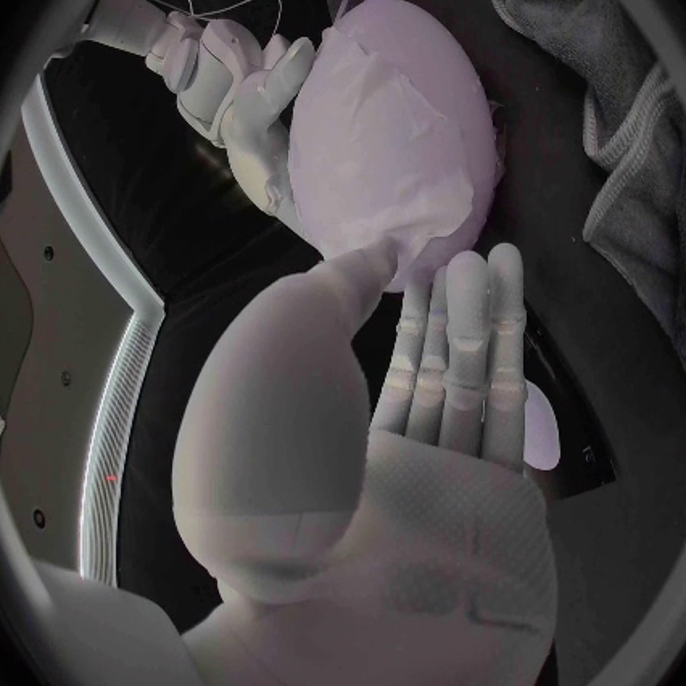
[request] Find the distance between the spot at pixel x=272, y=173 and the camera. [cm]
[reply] Around 18.8cm.
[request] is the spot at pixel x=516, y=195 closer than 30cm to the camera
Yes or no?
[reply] Yes.
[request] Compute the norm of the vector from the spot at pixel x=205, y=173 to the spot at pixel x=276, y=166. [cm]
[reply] Around 101.7cm.
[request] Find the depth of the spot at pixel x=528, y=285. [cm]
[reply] Around 12.9cm.
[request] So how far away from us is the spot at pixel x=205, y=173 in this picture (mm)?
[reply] Around 821mm.
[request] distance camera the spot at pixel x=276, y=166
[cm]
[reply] Around 18.8cm.
